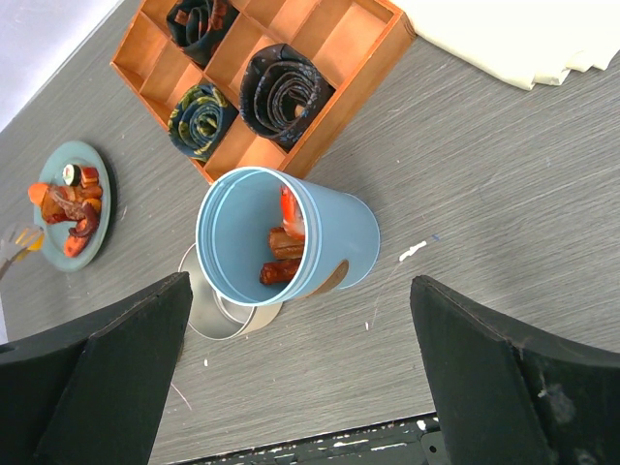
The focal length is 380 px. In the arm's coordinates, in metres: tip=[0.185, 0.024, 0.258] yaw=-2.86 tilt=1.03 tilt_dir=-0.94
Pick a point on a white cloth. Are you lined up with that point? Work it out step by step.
White cloth: pixel (526, 43)
Going straight down, the gripper lands at: (428, 269)
Offset right in the picture ≈ 0.088 m
Offset up in the picture ≈ 0.190 m
Picture right, in the arm's axes = (cos(yaw), sin(yaw)) = (cos(-2.86), sin(-2.86)) = (-0.961, -0.278)
Picture up, in the arm's axes = (-sin(yaw), cos(yaw)) = (0.278, -0.961)
Move = offset right · picture right + offset up · picture up = 0.088 · (-0.961, -0.278) + 0.190 · (0.278, -0.961) = (-0.032, -0.207) m
New position = tip + move = (0.185, 0.024) + (-0.032, -0.207) = (0.153, -0.183) m
Length of the move = √((-0.032)² + (-0.207)²) = 0.209 m
Lined up (within 0.02 m)? 0.209 ≥ 0.02, so no
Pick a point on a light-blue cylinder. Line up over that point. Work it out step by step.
Light-blue cylinder: pixel (239, 210)
Going straight down, the gripper lands at: (428, 269)
Offset right in the picture ≈ -0.135 m
Offset up in the picture ≈ 0.052 m
Picture right, in the arm's axes = (cos(yaw), sin(yaw)) = (cos(-2.86), sin(-2.86)) = (-0.961, -0.278)
Picture up, in the arm's axes = (-sin(yaw), cos(yaw)) = (0.278, -0.961)
Move = offset right · picture right + offset up · picture up = -0.135 · (-0.961, -0.278) + 0.052 · (0.278, -0.961) = (0.144, -0.012) m
New position = tip + move = (0.185, 0.024) + (0.144, -0.012) = (0.329, 0.012) m
Length of the move = √(0.144² + (-0.012)²) = 0.144 m
Already lined up (within 0.02 m)? 0.144 ≥ 0.02, so no
